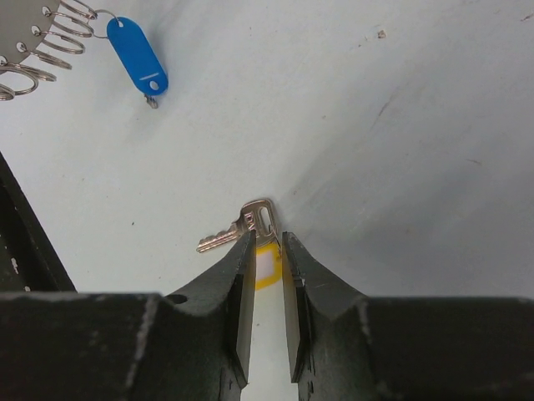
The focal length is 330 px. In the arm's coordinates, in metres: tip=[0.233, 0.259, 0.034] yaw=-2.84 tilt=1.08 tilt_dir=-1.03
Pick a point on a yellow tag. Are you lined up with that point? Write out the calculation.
Yellow tag: pixel (268, 255)
Going straight down, the gripper lands at: (286, 240)
Error right in the image: about -0.011 m
Error up in the image: about -0.007 m
Image right, in the arm's axes = (cos(yaw), sin(yaw)) = (cos(-2.84), sin(-2.84)) = (-0.955, -0.297)
Image up, in the arm's axes = (-sin(yaw), cos(yaw)) = (0.297, -0.955)
Move = error right * image right + error up * image up = -0.011 * (-0.955, -0.297) + (-0.007) * (0.297, -0.955) = (0.008, 0.010) m
Target = tip + move = (0.233, 0.259) + (0.008, 0.010) = (0.241, 0.269) m
Distance to move = sqrt(0.008^2 + 0.010^2) = 0.013 m
Lined up (within 0.02 m)? 0.013 < 0.02, so yes
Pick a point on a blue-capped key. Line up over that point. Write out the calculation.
Blue-capped key: pixel (128, 41)
Going straight down, the gripper lands at: (286, 240)
Error right in the image: about -0.089 m
Error up in the image: about 0.121 m
Image right, in the arm's axes = (cos(yaw), sin(yaw)) = (cos(-2.84), sin(-2.84)) = (-0.955, -0.297)
Image up, in the arm's axes = (-sin(yaw), cos(yaw)) = (0.297, -0.955)
Move = error right * image right + error up * image up = -0.089 * (-0.955, -0.297) + 0.121 * (0.297, -0.955) = (0.121, -0.089) m
Target = tip + move = (0.233, 0.259) + (0.121, -0.089) = (0.354, 0.170) m
Distance to move = sqrt(0.121^2 + (-0.089)^2) = 0.150 m
Lined up already (within 0.02 m)? 0.150 >= 0.02, so no
